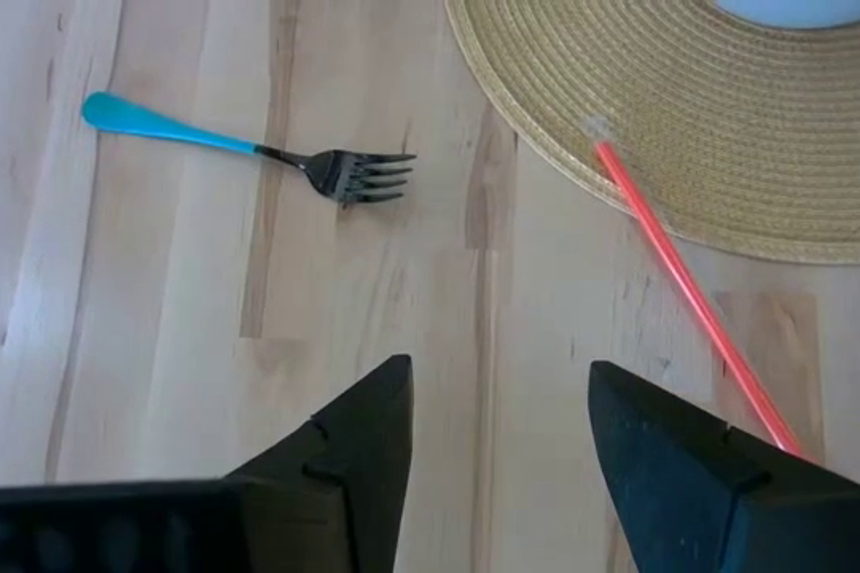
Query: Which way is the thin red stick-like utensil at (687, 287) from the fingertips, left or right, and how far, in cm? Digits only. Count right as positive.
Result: +8.8
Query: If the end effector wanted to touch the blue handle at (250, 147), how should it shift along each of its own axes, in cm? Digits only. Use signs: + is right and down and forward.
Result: [-11.8, -3.5, +17.5]
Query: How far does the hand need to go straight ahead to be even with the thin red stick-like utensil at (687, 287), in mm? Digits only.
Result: 114
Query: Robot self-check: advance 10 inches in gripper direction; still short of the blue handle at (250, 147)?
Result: No.
